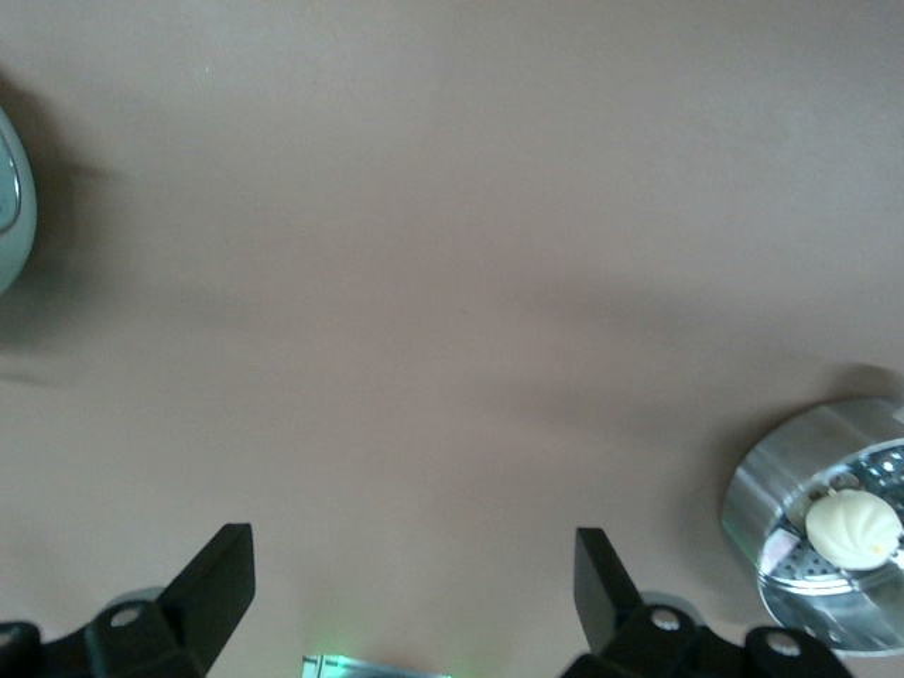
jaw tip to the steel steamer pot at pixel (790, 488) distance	43cm.
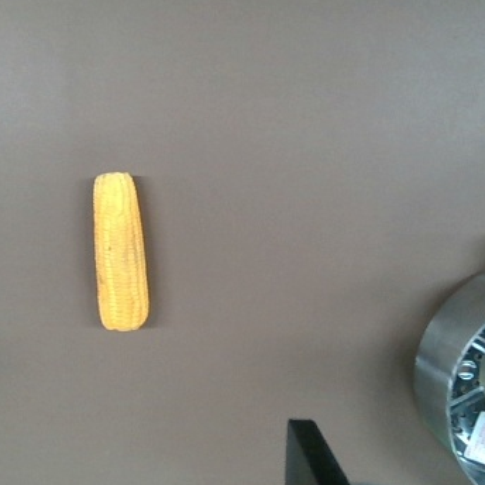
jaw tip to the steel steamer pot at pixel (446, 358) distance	43cm.
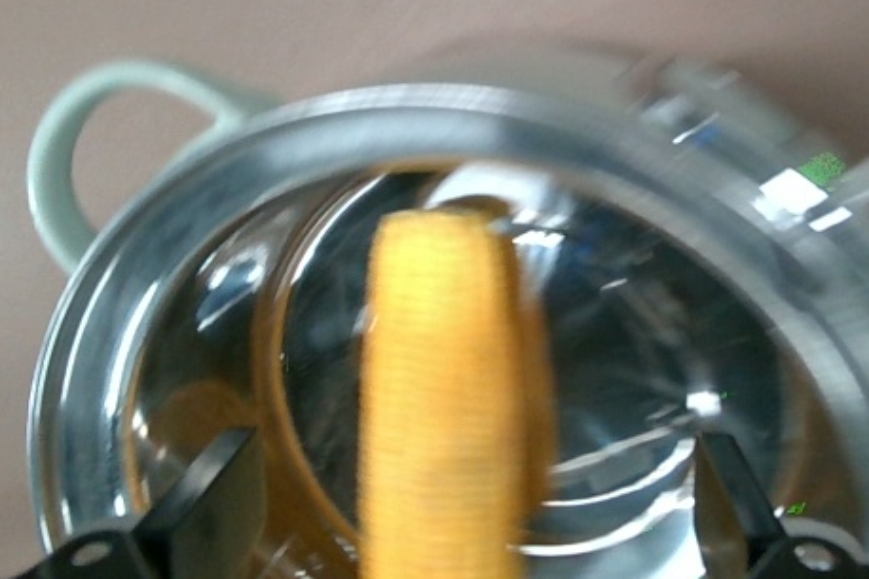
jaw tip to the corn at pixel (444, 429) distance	1cm.
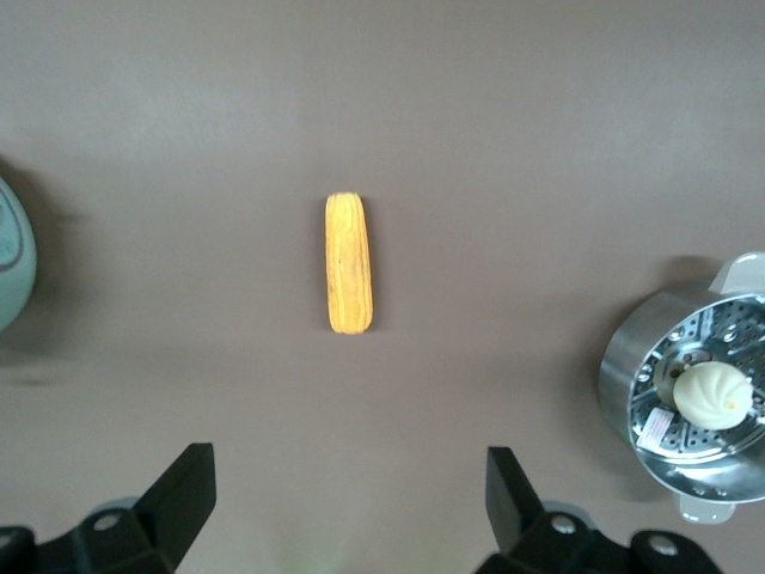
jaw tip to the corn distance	34cm.
